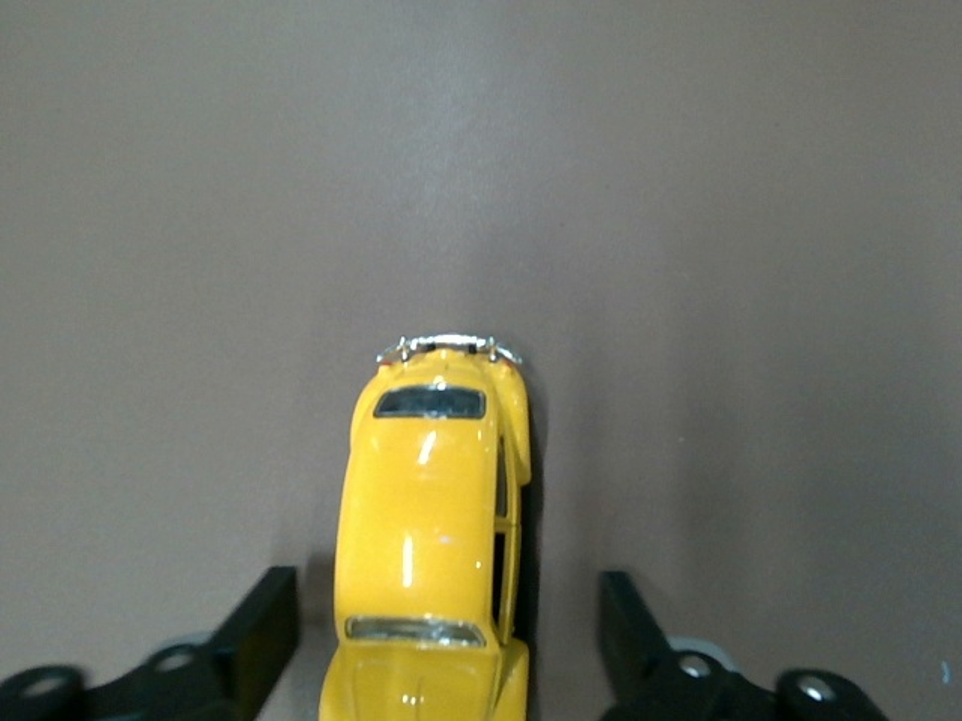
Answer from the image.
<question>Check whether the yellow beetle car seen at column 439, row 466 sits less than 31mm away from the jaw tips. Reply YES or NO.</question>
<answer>NO</answer>
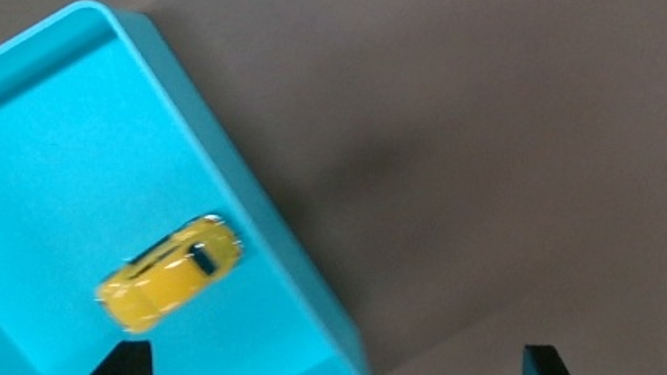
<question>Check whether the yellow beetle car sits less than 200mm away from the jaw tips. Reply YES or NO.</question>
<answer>NO</answer>
